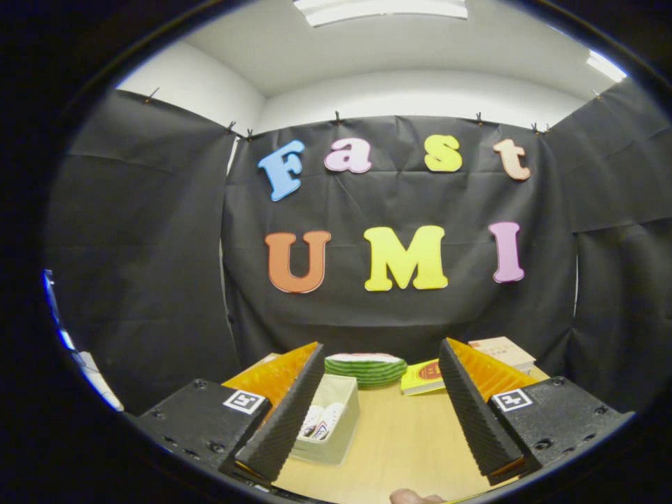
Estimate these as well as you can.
Would the storage box at <337, 419> be more than 0.6 meters from the camera in this shot?
No.
Measure how far the storage box at <337, 419> and point <388, 269> are from each other.
0.727 meters.
Report the depth value at point <423, 238>.
0.916 meters.
Measure how far point <351, 152> and point <375, 213> are from each other.
0.408 meters.
What's the depth of point <506, 214> in this frame?
0.800 meters.
